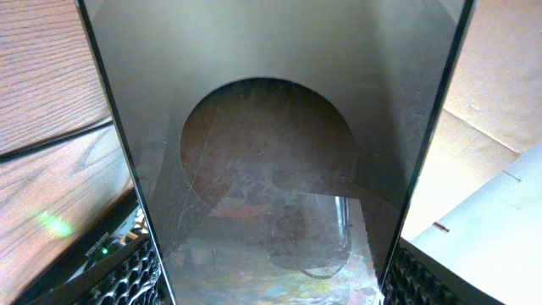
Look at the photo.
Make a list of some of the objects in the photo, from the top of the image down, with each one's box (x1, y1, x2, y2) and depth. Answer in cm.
1. brown cardboard sheet: [445, 0, 542, 153]; 65.8 cm
2. brown cardboard sheet: [401, 110, 519, 240]; 76.7 cm
3. black cable: [0, 121, 113, 164]; 22.5 cm

